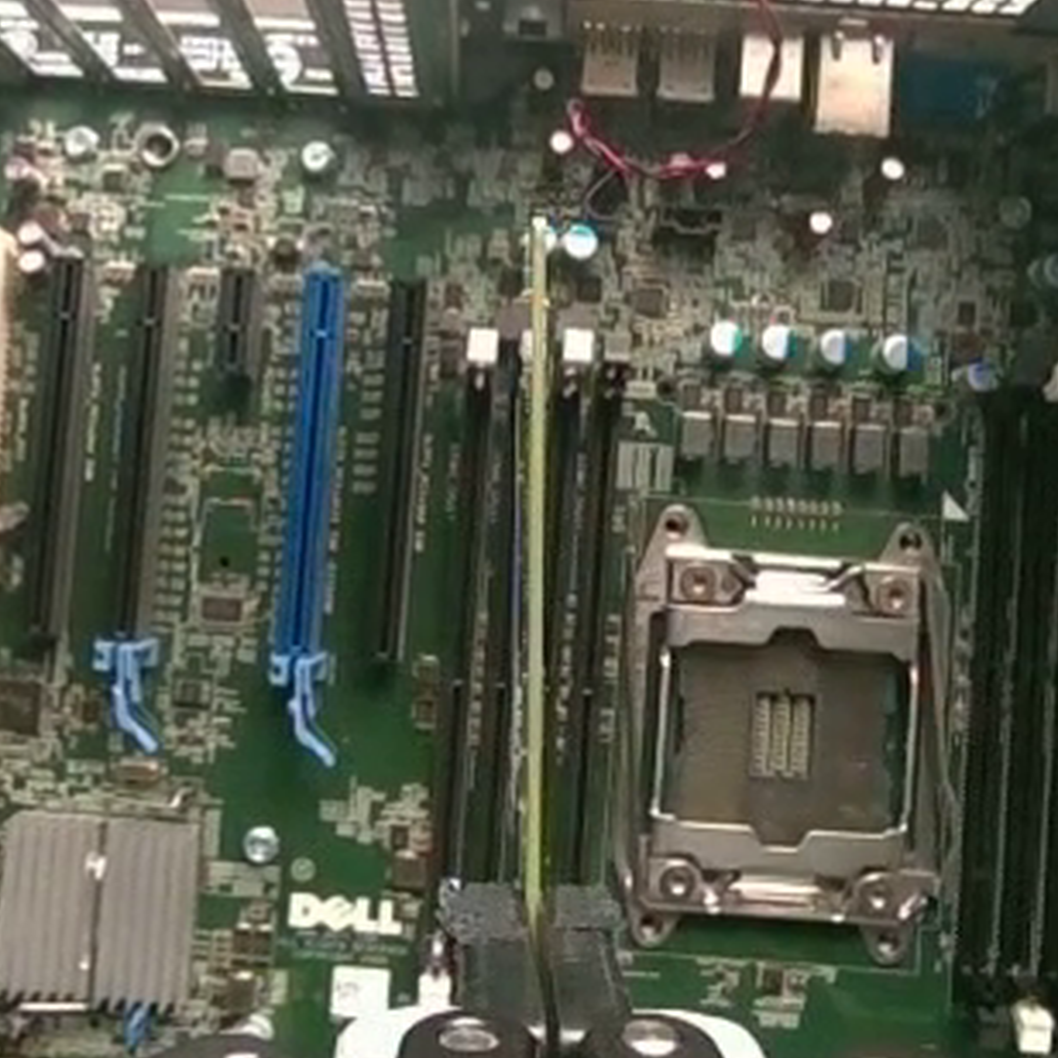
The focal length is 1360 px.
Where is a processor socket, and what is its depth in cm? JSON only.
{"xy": [784, 774], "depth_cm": 31.8}
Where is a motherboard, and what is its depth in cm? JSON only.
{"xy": [393, 510], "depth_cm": 32.3}
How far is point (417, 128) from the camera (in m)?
0.33
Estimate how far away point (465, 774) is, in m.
0.32
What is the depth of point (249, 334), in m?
0.32
